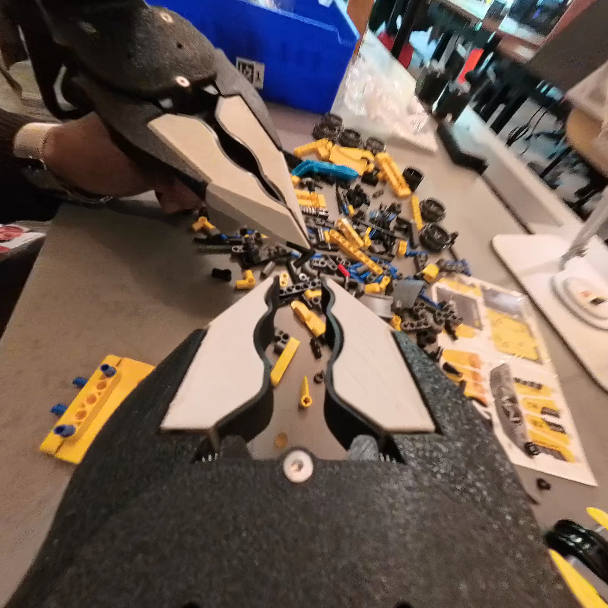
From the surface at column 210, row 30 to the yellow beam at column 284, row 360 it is 44.1 cm.
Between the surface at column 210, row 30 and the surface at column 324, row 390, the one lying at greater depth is the surface at column 210, row 30.
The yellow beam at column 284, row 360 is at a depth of 18.8 cm.
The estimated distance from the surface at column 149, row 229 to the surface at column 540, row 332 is 41.5 cm.
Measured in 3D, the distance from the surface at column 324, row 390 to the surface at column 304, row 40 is 45.3 cm.
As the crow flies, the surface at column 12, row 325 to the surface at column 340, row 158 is 37.7 cm.
